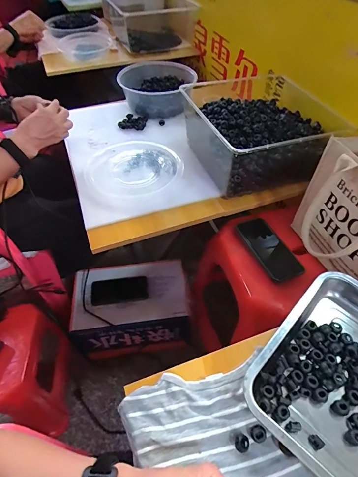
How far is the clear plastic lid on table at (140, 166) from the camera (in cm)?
74.0
